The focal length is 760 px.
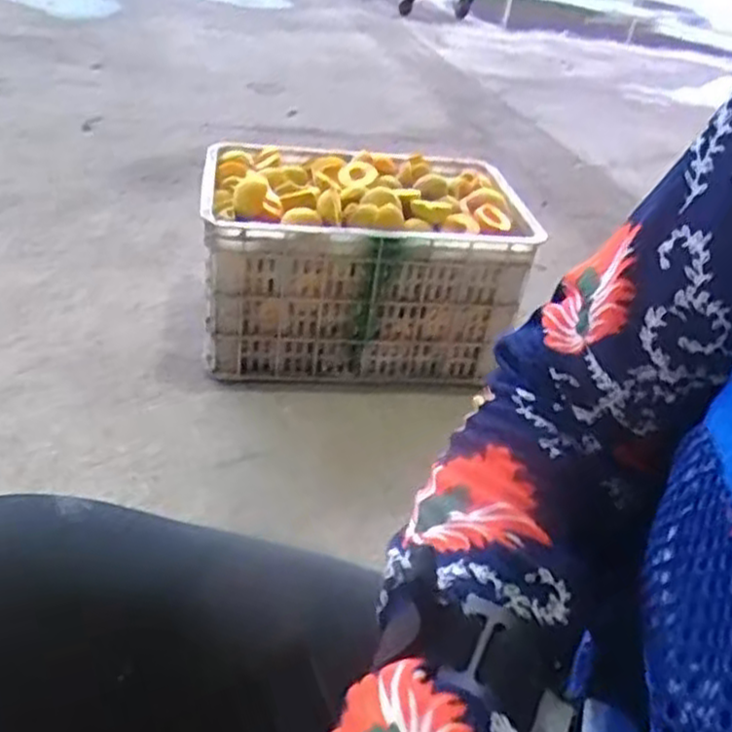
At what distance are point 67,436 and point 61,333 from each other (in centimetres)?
23.2

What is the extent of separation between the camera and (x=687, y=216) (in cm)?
27.4

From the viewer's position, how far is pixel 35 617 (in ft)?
1.206

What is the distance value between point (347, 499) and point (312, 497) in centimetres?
4.8

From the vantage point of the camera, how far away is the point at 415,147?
2.341 m

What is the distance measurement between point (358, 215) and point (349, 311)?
5.95 inches

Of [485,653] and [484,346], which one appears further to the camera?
[484,346]

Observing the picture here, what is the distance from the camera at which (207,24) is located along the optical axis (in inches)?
67.94

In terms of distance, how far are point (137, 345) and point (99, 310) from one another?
13.2 cm

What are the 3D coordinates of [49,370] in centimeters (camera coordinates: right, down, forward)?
(-49.5, 0.7, 119.2)

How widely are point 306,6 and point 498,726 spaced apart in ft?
6.669

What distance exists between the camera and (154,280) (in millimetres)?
1408

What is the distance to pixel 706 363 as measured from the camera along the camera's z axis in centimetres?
28.3

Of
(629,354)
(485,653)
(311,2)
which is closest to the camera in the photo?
(485,653)

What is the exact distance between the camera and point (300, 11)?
1952mm

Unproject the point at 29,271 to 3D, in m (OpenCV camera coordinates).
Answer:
(-0.606, -0.171, 1.375)

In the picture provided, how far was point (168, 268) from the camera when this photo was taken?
4.605 ft

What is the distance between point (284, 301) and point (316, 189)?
0.192 m

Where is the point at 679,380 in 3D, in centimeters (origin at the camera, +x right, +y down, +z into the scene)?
(12.0, 0.5, 29.1)

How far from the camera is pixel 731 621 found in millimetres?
201

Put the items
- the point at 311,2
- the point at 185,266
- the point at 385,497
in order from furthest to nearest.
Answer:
the point at 311,2 → the point at 185,266 → the point at 385,497

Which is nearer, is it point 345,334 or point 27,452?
point 27,452

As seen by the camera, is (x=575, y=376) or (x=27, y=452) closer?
(x=575, y=376)
